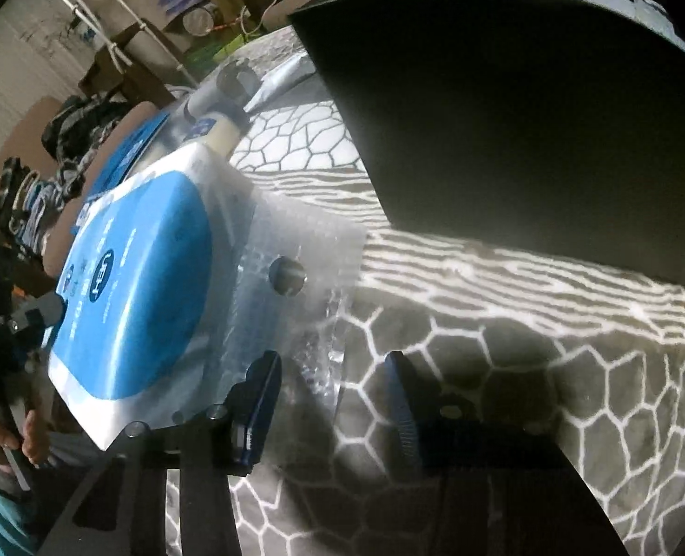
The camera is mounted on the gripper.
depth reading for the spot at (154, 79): 70.2 cm.
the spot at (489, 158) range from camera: 9.1 cm.
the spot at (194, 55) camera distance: 115.1 cm.
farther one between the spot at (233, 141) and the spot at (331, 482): The spot at (233, 141).
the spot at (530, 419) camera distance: 10.4 cm.
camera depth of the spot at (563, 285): 12.2 cm.
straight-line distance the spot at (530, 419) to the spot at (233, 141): 31.4 cm.
